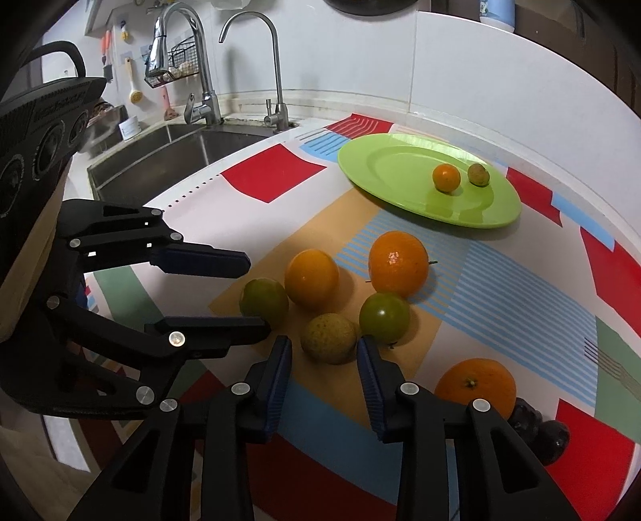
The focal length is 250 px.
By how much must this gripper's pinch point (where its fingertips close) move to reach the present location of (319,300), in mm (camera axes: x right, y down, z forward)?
(-4, -23, 1)

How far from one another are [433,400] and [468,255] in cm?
14.6

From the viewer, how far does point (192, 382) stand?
11.6 cm

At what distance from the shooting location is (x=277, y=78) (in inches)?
13.21

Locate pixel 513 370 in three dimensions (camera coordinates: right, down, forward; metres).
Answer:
(0.118, 0.059, 0.112)

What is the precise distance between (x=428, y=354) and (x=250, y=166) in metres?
0.259

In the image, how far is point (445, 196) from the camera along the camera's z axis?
22.2 cm

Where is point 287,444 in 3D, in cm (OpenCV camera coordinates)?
(-1.8, 8.1, 9.7)

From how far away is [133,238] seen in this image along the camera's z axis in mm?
99

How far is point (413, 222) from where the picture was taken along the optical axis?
0.657ft

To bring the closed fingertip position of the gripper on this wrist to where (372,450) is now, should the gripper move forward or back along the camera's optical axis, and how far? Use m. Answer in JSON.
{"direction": "back", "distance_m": 0.035}

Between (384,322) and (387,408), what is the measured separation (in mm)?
52

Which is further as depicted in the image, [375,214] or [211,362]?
[375,214]

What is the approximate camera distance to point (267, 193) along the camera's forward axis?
23.2 cm

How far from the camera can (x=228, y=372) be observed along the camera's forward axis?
121 millimetres

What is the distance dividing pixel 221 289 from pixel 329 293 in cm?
7.6

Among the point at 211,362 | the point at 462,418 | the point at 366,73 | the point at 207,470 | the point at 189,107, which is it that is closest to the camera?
the point at 207,470

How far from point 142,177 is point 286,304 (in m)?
0.523

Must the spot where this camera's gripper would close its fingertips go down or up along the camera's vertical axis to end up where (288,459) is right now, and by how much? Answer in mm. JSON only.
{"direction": "down", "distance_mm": 50}

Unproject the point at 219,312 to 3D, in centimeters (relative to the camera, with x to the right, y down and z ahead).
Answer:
(-6.6, 2.3, 14.6)

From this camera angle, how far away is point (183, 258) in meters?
0.117

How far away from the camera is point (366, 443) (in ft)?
0.318

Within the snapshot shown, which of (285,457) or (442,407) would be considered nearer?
(442,407)

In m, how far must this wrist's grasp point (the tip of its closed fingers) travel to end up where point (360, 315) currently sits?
0.024

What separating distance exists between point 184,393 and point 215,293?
0.070m

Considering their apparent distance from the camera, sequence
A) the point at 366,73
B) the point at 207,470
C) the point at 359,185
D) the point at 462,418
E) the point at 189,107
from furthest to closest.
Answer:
the point at 189,107, the point at 366,73, the point at 359,185, the point at 462,418, the point at 207,470

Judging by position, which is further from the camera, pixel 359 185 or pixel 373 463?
pixel 359 185
